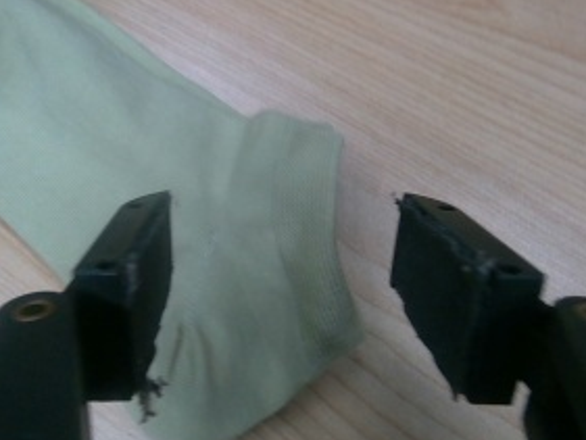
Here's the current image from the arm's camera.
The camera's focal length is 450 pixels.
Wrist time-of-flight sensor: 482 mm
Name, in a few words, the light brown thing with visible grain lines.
A wood-grain surface
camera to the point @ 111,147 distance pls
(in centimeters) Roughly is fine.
14
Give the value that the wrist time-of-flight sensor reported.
482 mm
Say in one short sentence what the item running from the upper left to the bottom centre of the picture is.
It is a pale green piece of fabric.
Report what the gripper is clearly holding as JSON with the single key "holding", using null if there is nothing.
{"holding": null}
